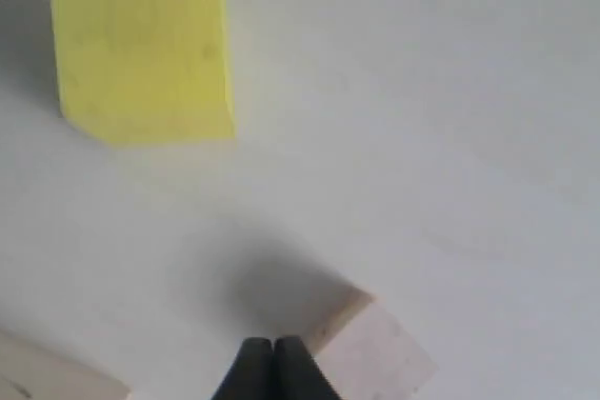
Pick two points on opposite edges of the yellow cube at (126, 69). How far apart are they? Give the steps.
Physical span ≈ 6.0 cm
Edges: (58, 74), (228, 62)
Span in the image = √((228 - 58)² + (74 - 62)²) = 170 px
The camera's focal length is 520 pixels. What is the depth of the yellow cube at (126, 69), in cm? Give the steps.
Distance = focal length · physical span / span in the image = 520 · 6.0 / 170 = 18.4 cm
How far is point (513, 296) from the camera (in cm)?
25.1
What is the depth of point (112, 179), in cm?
24.7
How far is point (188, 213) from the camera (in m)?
0.248
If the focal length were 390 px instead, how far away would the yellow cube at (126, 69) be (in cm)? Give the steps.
Distance = focal length · physical span / span in the image = 390 · 6.0 / 170 = 13.8 cm
